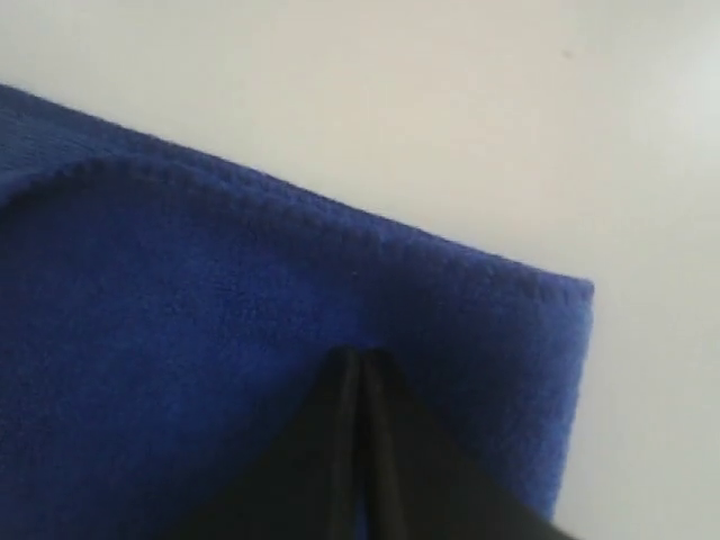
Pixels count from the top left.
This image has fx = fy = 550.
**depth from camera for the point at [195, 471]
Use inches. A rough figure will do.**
About 4in.

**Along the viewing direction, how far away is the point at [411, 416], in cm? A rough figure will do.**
About 9cm.

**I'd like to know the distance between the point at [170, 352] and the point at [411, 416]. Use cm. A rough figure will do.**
About 5cm.

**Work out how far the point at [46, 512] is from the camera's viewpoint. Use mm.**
About 109mm.

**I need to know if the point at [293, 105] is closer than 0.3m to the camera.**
Yes.

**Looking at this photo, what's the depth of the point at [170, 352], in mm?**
About 111mm.

